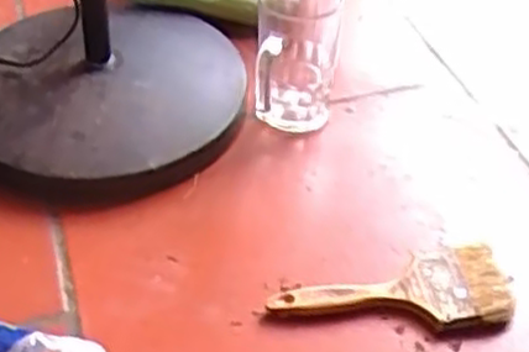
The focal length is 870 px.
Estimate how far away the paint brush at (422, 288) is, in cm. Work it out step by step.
Edges: (265, 309), (510, 280)
True span across the view ≈ 18.3 cm
Apparent span = √((510 − 265)² + (309 − 280)²) = 247 px
Distance from the camera = focal length × true span / apparent span = 870 × 18.3 / 247 = 64.5 cm
